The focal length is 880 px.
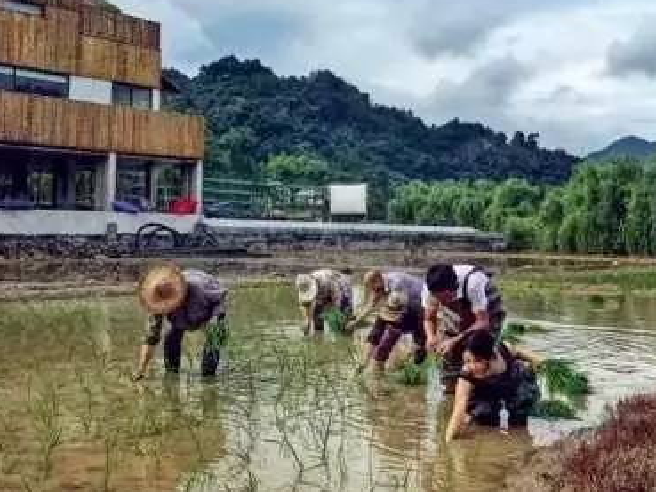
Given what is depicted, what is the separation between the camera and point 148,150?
30.0 meters

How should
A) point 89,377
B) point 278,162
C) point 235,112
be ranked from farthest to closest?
point 235,112, point 278,162, point 89,377

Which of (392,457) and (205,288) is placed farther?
(205,288)

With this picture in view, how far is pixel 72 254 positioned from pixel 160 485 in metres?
22.0

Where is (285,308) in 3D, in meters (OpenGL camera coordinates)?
(-0.74, -1.08, -15.42)

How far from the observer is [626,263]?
111 ft

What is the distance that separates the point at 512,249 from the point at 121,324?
114ft

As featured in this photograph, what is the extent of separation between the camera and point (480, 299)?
6.74m

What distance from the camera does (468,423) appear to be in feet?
22.9

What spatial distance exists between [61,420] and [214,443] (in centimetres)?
120

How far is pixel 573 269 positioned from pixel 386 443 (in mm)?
24683

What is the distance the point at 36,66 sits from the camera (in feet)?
90.8

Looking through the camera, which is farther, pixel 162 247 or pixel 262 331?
pixel 162 247

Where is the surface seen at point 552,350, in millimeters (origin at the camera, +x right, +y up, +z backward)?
(2841, -1326, -11280)

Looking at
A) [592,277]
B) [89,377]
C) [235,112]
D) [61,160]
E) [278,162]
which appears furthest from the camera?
[235,112]

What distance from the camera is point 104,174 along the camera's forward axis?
29.2 metres

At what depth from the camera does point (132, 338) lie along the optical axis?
10.7 meters

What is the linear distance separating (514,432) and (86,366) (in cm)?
416

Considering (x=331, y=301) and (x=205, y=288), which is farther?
(x=331, y=301)

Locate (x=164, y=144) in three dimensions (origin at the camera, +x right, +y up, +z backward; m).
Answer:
(-5.68, 3.52, -30.47)

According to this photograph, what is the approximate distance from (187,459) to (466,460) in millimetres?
1840

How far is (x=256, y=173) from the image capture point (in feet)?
199

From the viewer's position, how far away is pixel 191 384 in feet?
26.1
